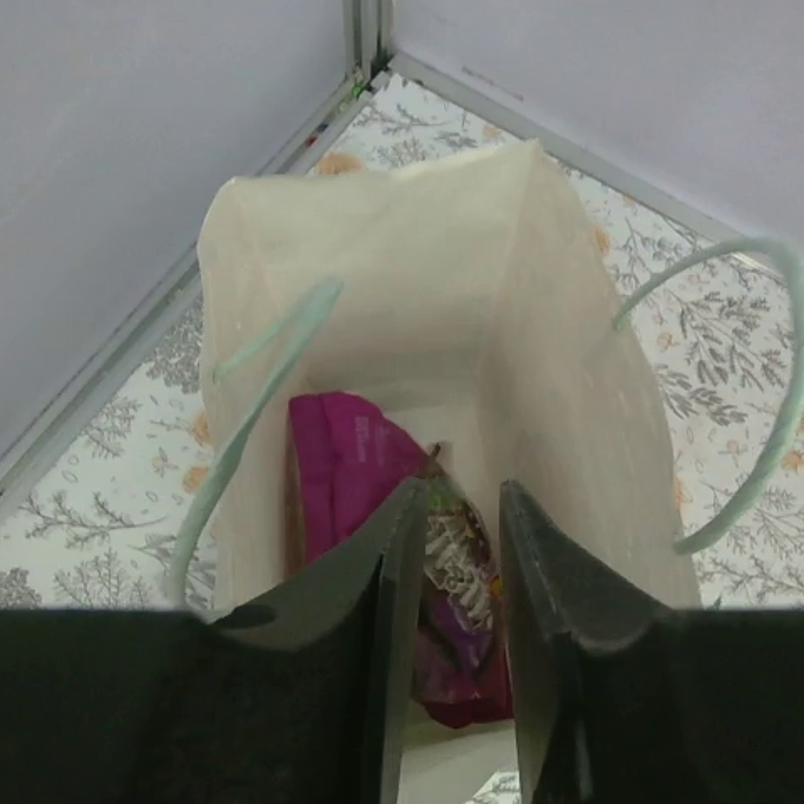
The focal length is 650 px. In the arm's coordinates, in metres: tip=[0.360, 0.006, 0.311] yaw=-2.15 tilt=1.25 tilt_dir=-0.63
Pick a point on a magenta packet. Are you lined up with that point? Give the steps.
Magenta packet: at (335, 471)
Spot straight below the gripper: (403, 603)
Error right in the picture ≈ -0.041 m
Error up in the picture ≈ 0.051 m
Picture right, in the arm's axes = (cos(yaw), sin(yaw)) = (cos(-2.15), sin(-2.15)) = (-0.547, -0.837)
Picture up, in the arm's axes = (-sin(yaw), cos(yaw)) = (0.837, -0.547)
Move = error right × picture right + error up × picture up = -0.041 × (-0.547, -0.837) + 0.051 × (0.837, -0.547) = (0.065, 0.006) m
Goal = tip + move = (0.360, 0.006) + (0.065, 0.006) = (0.425, 0.012) m
Length of the move = √(0.065² + 0.006²) = 0.065 m
Lined up (within 0.02 m)? 0.065 ≥ 0.02, so no
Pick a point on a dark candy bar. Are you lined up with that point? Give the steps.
Dark candy bar: at (459, 568)
Spot straight below the gripper: (403, 603)
Error right in the picture ≈ 0.024 m
Error up in the picture ≈ 0.009 m
Picture right, in the arm's axes = (cos(yaw), sin(yaw)) = (cos(-2.15), sin(-2.15)) = (-0.547, -0.837)
Picture up, in the arm's axes = (-sin(yaw), cos(yaw)) = (0.837, -0.547)
Move = error right × picture right + error up × picture up = 0.024 × (-0.547, -0.837) + 0.009 × (0.837, -0.547) = (-0.006, -0.025) m
Goal = tip + move = (0.360, 0.006) + (-0.006, -0.025) = (0.354, -0.019) m
Length of the move = √((-0.006)² + (-0.025)²) = 0.026 m
Lined up (within 0.02 m)? 0.026 ≥ 0.02, so no
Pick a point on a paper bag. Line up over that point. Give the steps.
Paper bag: at (441, 270)
Spot straight below the gripper: (403, 603)
Error right in the picture ≈ 0.004 m
Error up in the picture ≈ 0.131 m
Picture right, in the arm's axes = (cos(yaw), sin(yaw)) = (cos(-2.15), sin(-2.15)) = (-0.547, -0.837)
Picture up, in the arm's axes = (-sin(yaw), cos(yaw)) = (0.837, -0.547)
Move = error right × picture right + error up × picture up = 0.004 × (-0.547, -0.837) + 0.131 × (0.837, -0.547) = (0.107, -0.075) m
Goal = tip + move = (0.360, 0.006) + (0.107, -0.075) = (0.467, -0.069) m
Length of the move = √(0.107² + (-0.075)²) = 0.131 m
Already lined up (within 0.02 m)? 0.131 ≥ 0.02, so no
